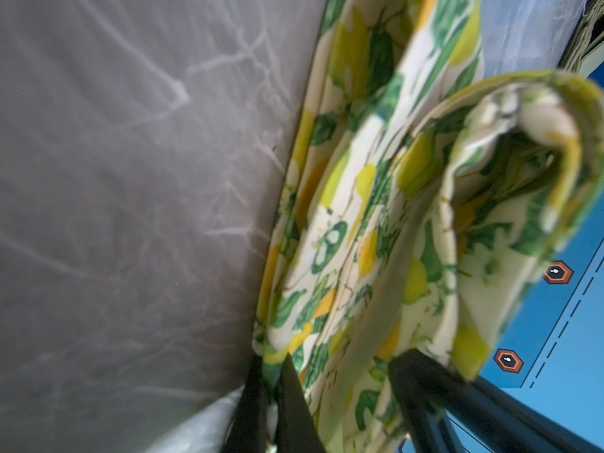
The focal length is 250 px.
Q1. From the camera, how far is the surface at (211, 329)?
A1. Looks like 7.2 cm.

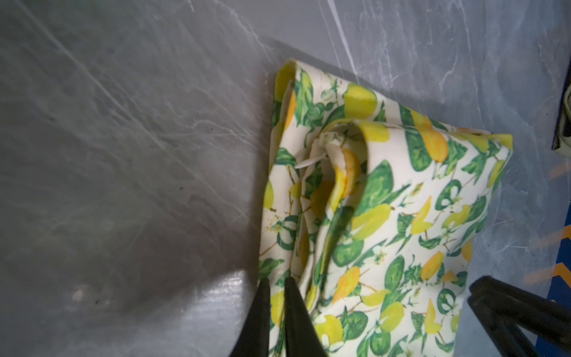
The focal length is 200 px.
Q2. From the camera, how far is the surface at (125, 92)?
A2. Looks like 7.7 cm.

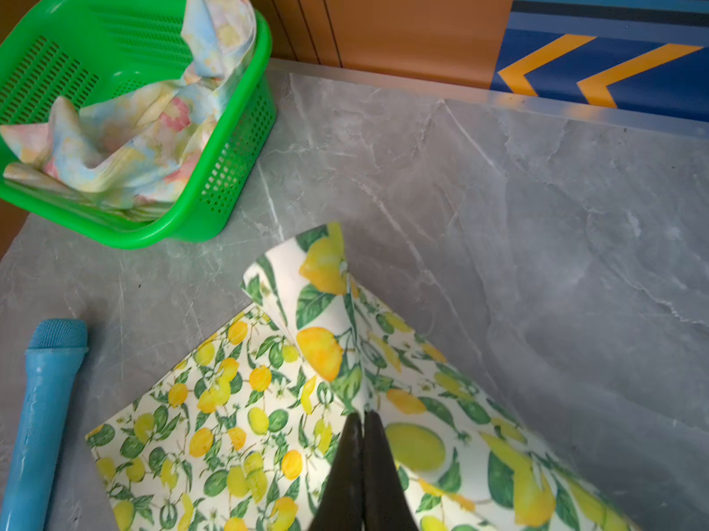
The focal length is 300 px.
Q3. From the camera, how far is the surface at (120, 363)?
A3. Looks like 34.7 cm.

